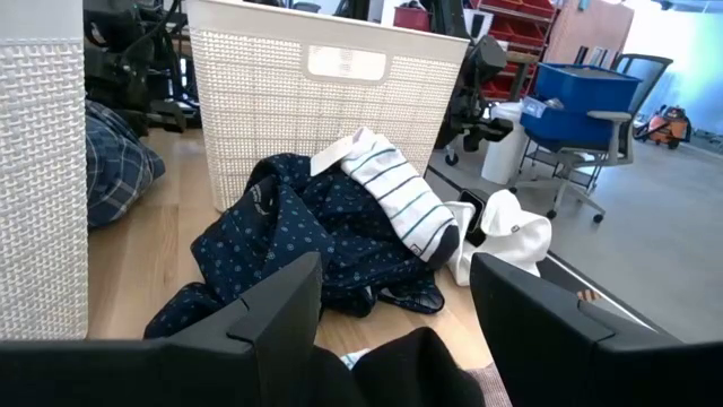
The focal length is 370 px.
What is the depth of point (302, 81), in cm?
40.4
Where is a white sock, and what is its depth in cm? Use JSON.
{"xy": [510, 231], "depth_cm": 41.9}
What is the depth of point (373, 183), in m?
0.373
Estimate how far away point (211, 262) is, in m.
0.309
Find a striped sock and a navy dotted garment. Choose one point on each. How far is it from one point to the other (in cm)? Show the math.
Striped sock: pixel (402, 204), depth ≈ 37.2 cm
Navy dotted garment: pixel (301, 244), depth ≈ 29.5 cm
Gap in the image plane ≈ 9.6 cm
Depth gap = 37.2 − 29.5 = 7.7 cm
Distance = √(gap in the image plane² + depth gap²) = √(9.6² + 7.7²) = 12.3 cm
